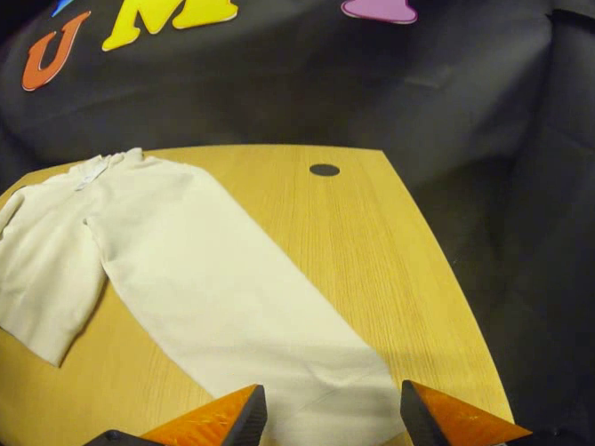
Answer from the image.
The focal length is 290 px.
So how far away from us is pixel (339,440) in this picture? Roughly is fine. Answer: 5 inches
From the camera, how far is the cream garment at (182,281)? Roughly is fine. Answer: 11 inches
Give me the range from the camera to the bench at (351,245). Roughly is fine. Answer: 13 inches
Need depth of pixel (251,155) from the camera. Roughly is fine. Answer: 23 inches
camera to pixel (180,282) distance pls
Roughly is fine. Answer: 11 inches
